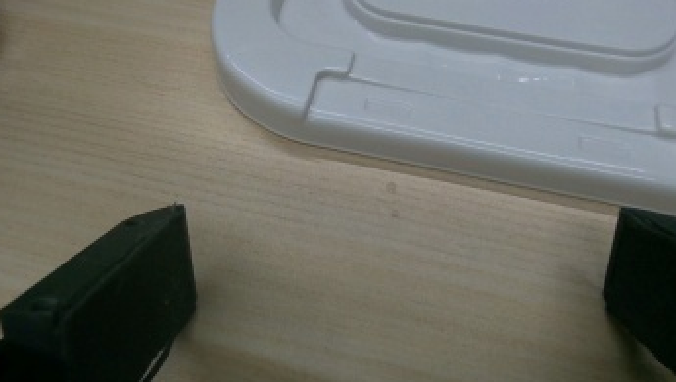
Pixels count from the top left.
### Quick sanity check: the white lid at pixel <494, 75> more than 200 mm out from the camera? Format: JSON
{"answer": false}

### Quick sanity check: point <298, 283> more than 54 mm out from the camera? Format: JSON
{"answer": true}

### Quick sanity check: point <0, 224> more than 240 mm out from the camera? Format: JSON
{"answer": false}

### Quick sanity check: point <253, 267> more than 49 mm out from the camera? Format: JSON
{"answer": true}

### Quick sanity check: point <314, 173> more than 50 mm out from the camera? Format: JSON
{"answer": true}

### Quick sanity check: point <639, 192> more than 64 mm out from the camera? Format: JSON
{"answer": true}

